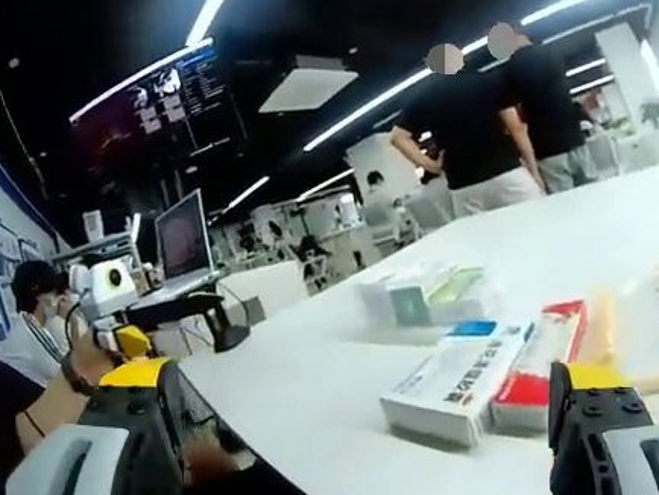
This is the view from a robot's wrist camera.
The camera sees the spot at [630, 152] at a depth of 2.02 meters.
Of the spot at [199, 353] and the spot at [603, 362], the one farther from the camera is the spot at [199, 353].
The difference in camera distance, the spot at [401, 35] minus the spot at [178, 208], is 2.01 meters.
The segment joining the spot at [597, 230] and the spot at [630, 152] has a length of 3.08 meters.
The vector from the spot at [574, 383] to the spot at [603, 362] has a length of 0.15 meters.
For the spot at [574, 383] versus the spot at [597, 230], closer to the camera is the spot at [574, 383].
